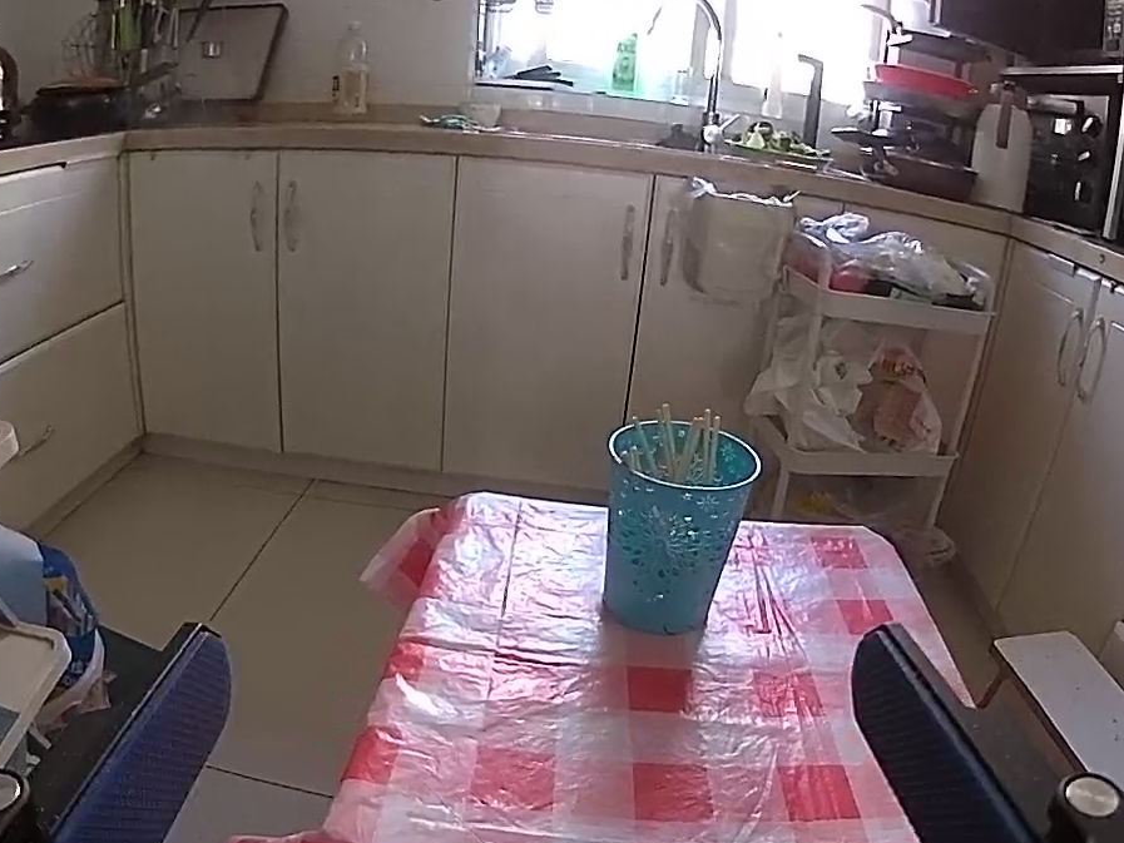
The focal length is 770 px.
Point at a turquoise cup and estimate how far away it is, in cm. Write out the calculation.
Pixel: (678, 534)
Opposite edges: (607, 525), (736, 530)
Size in pixels = √((736 − 607)² + (530 − 525)²) = 129 px
Real size ≈ 10.9 cm
Distance from the camera = focal length × real size / size in pixels = 770 × 10.9 / 129 = 65.1 cm
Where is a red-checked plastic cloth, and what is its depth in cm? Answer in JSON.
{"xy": [594, 778], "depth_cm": 49.8}
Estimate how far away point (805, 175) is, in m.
1.33
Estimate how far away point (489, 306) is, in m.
1.51
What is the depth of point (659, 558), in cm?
63.0
